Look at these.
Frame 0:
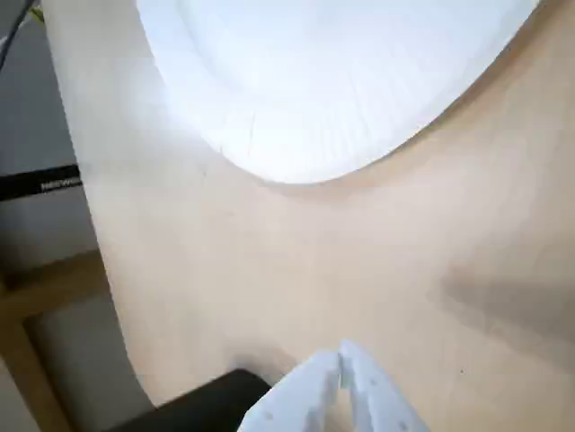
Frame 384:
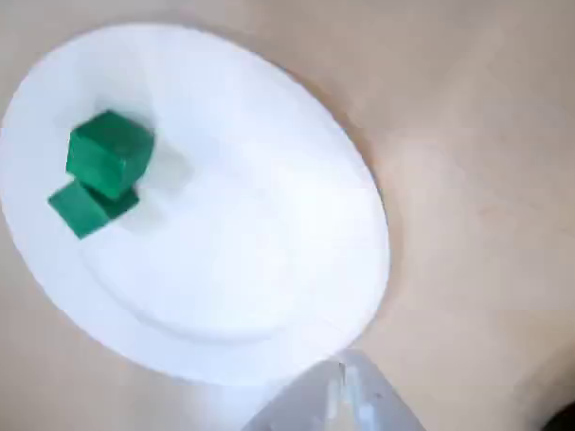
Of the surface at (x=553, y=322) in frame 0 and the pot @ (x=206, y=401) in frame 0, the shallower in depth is the surface at (x=553, y=322) in frame 0.
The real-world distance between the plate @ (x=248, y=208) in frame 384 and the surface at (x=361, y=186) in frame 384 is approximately 0.051 metres.
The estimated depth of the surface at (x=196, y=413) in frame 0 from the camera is 0.171 metres.
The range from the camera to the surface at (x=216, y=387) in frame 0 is 0.192 metres.
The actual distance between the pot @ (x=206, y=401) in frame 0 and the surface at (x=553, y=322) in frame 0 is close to 0.164 metres.
